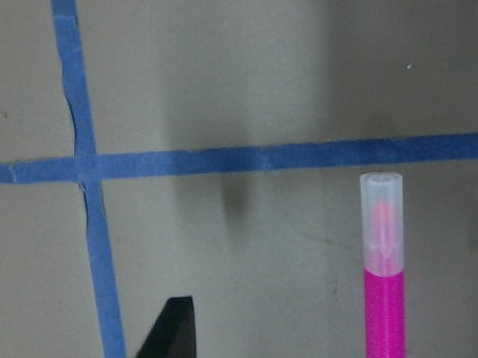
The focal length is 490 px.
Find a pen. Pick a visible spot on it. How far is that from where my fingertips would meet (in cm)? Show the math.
Where the fingertips would meet: pixel (341, 305), depth ≈ 16.0 cm
Pen: pixel (381, 188), depth ≈ 18.0 cm
Ahead = object depth - fingertip depth = 18.0 - 16.0 = 2.0 cm
Right of the fingertips ≈ 1.6 cm
Down from the fingertips ≈ -3.6 cm
Total distance = sqrt(ahead^2 + right^2 + down^2) = sqrt(2.0^2 + 1.6^2 + (-3.6)^2) = 4.4 cm
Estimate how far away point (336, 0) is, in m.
0.180
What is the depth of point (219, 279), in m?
0.202
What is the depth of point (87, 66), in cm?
19.1
